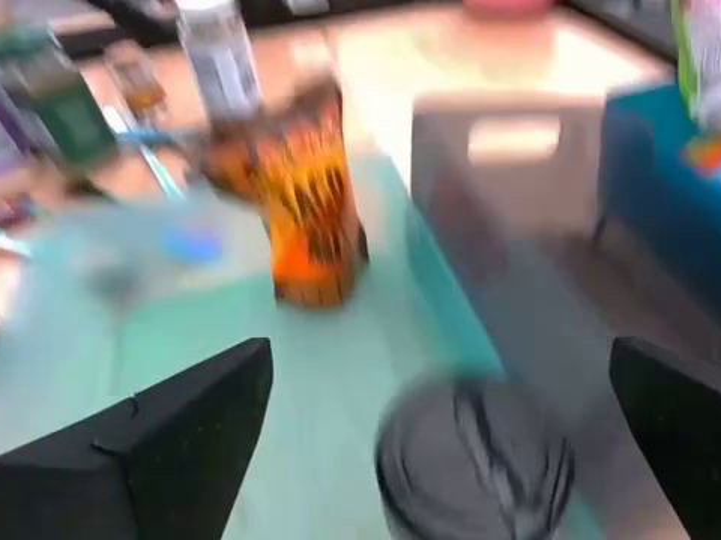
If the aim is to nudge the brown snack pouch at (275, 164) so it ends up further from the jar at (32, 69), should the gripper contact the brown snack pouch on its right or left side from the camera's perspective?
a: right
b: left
b: left
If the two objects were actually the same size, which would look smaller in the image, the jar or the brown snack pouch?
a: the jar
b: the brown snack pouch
a: the jar
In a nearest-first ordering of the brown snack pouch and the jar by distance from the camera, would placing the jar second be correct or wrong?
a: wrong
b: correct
b: correct
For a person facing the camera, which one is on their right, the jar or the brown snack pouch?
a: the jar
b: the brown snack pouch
a: the jar
